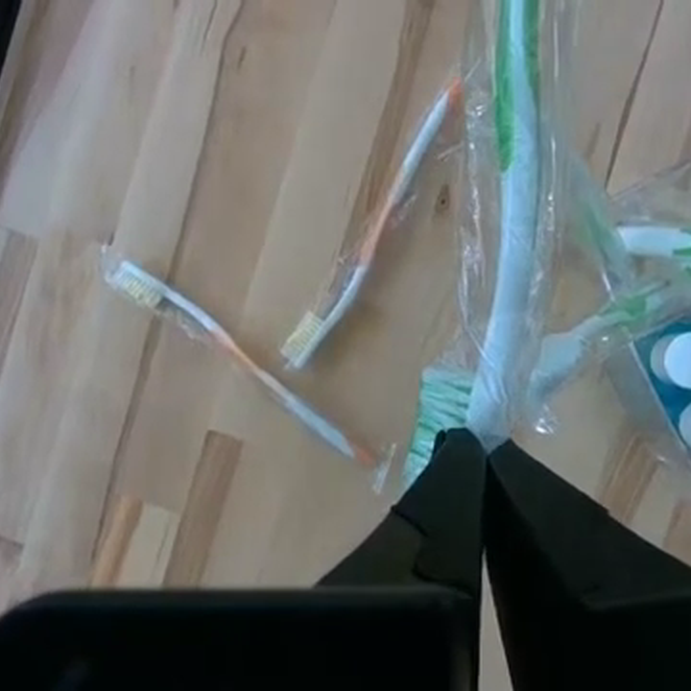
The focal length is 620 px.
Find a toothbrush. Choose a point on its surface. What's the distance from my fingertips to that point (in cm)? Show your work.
Where the fingertips would meet: at (481, 460), depth ~ 11.0 cm
Toothbrush: at (313, 329), depth ~ 34.6 cm
Forward = object depth - fingertip depth = 34.6 - 11.0 = 23.6 cm
Right of the fingertips ~ -7.1 cm
Down from the fingertips ~ -3.2 cm
Straight-line distance = sqrt(forward**2 + right**2 + down**2) = sqrt(23.6**2 + (-7.1)**2 + (-3.2)**2) = 24.9 cm
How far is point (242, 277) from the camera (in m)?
0.355
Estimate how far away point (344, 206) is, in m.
0.351
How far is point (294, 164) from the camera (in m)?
0.353
